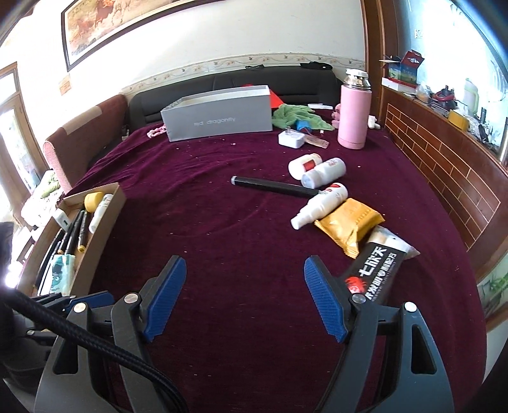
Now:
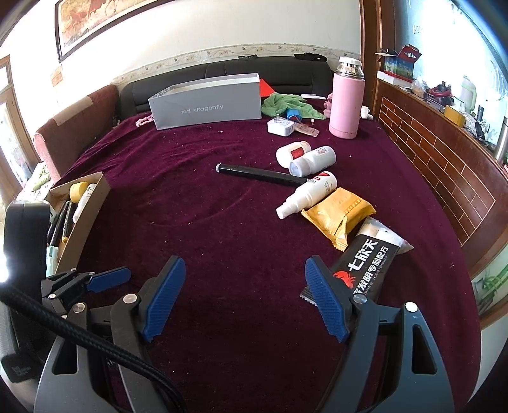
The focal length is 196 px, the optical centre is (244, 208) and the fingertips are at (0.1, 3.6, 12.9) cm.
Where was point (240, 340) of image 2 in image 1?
[260, 344]
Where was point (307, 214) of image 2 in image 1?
[320, 224]
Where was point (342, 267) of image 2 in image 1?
[353, 273]
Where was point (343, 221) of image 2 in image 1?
[354, 230]
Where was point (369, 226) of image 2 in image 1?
[378, 234]
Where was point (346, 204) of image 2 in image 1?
[357, 213]
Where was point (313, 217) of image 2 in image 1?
[326, 227]
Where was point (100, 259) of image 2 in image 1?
[119, 268]
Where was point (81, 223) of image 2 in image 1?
[99, 232]
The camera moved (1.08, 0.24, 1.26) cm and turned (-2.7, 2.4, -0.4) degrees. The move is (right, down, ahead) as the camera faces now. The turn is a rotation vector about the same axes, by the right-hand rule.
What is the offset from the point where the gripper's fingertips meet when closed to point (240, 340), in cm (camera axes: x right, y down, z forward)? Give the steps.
In image 1: (260, 344)
Lens distortion: too large to triangulate
Depth by eye ≈ 14.1 cm
Right of the camera ≈ -0.3 cm
Down from the camera ≈ 11.4 cm
From the fingertips = (right, down, depth) - fingertips = (-0.3, 11.4, 14.1) - (0.1, 3.6, 12.9) = (-0.4, 7.8, 1.2) cm
If I closed now, would that point be between the fingertips? no
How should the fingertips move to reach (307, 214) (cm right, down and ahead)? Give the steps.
In image 1: (320, 224)
Lens distortion: small
Corrected for the turn = (320, 224) rotated by (2.7, -2.4, 0.4) degrees = (310, 215)
Parallax in x = 310 - 307 = 3 px, too small to triangulate
Depth by eye ≈ 21.8 cm
Right of the camera ≈ 7.3 cm
Down from the camera ≈ 0.7 cm
From the fingertips = (right, down, depth) - fingertips = (7.3, 0.7, 21.8) - (0.1, 3.6, 12.9) = (7.2, -2.9, 8.9) cm
If I closed now, would that point be between the fingertips? no
